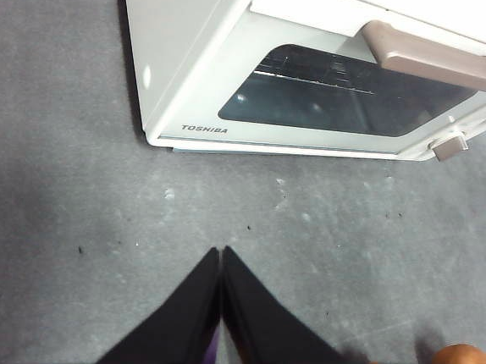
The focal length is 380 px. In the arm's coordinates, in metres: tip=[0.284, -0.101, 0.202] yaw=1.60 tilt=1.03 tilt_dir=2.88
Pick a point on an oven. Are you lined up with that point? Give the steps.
Oven: pixel (197, 53)
Spot straight below the gripper: (107, 351)
Error right in the picture ≈ 0.001 m
Error up in the picture ≈ 0.142 m
Picture right, in the arm's axes = (cos(yaw), sin(yaw)) = (cos(1.60), sin(1.60)) = (-0.029, 1.000)
Picture up, in the arm's axes = (-sin(yaw), cos(yaw)) = (-1.000, -0.029)
Move = error right × picture right + error up × picture up = 0.001 × (-0.029, 1.000) + 0.142 × (-1.000, -0.029) = (-0.142, -0.003) m
Goal = tip + move = (0.284, -0.101) + (-0.142, -0.003) = (0.142, -0.104) m
Length of the move = √((-0.142)² + (-0.003)²) = 0.142 m
Lined up (within 0.02 m)? 0.142 ≥ 0.02, so no
